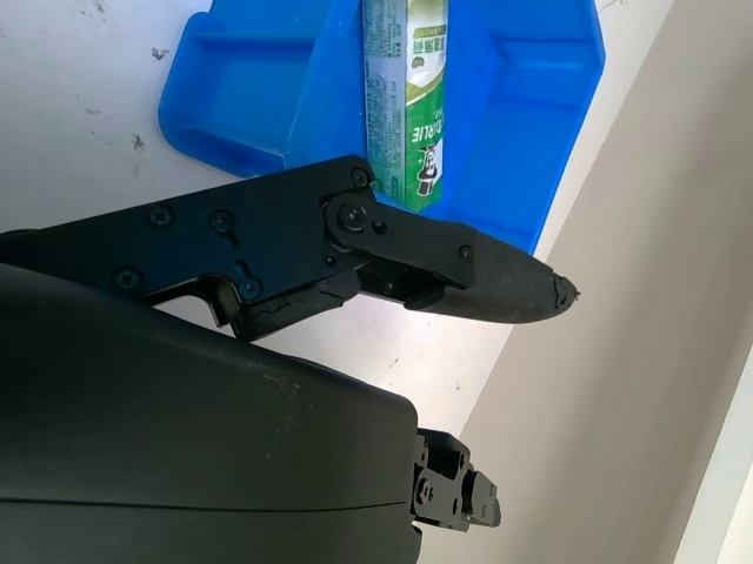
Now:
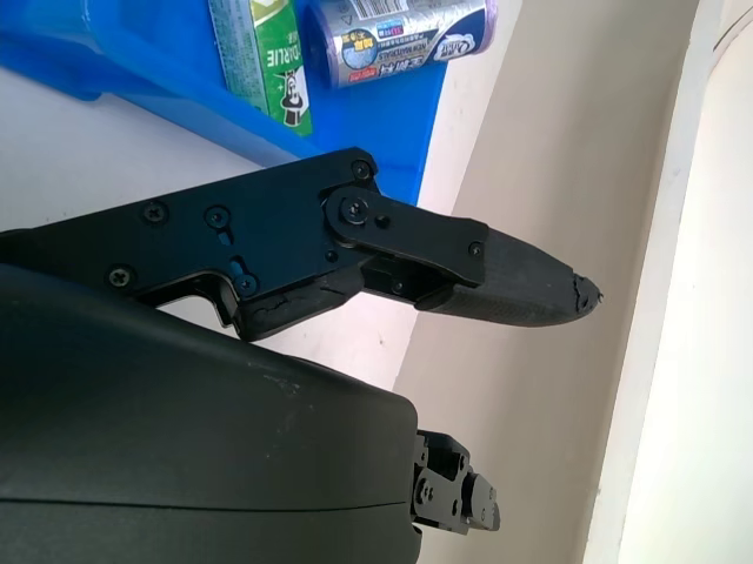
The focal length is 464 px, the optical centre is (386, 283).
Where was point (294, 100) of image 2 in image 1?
[430, 171]
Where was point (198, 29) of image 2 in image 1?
[351, 103]
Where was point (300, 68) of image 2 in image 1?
[440, 141]
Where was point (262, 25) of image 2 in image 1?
[414, 104]
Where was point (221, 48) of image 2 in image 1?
[369, 120]
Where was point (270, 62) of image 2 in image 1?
[414, 138]
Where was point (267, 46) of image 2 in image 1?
[415, 123]
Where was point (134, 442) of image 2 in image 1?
on the gripper
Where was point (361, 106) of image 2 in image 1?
[483, 167]
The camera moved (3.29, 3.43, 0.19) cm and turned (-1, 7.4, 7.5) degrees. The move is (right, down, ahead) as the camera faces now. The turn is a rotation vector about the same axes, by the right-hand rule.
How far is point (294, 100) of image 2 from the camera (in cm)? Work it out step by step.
In image 1: (430, 171)
Lens distortion: small
Without the rotation = (430, 171) rotated by (1, -7.4, -7.5) degrees = (355, 162)
Shift in y = 162 − 100 = 62 px
Pixels from centre = 162 − 283 = -121 px
Depth = (focal length × move down − pixels from centre × move ahead) / shift = (464 × 3.43 − (-121) × 0.19) / 62 = (1591.52 − (-22.99)) / 62 = 1614.51 / 62 = 26.0 cm
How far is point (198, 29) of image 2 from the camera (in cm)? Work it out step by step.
In image 1: (351, 103)
Lens distortion: small
Without the rotation = (351, 103) rotated by (1, -7.4, -7.5) degrees = (265, 100)
Shift in y = 100 − 29 = 71 px
Pixels from centre = 100 − 283 = -183 px
Depth = (focal length × move down − pixels from centre × move ahead) / shift = (464 × 3.43 − (-183) × 0.19) / 71 = (1591.52 − (-34.77)) / 71 = 1626.29 / 71 = 22.9 cm
